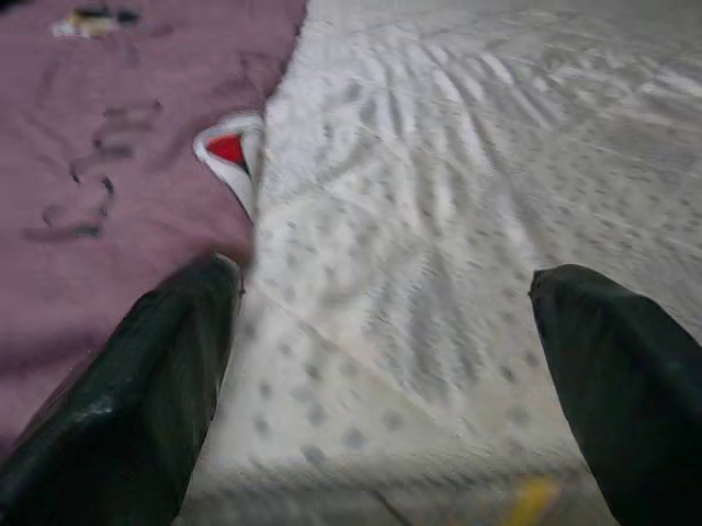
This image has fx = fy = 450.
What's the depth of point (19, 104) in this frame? It's about 371mm away.
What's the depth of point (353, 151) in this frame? It's about 374mm away.
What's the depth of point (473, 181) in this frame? It's about 342mm away.
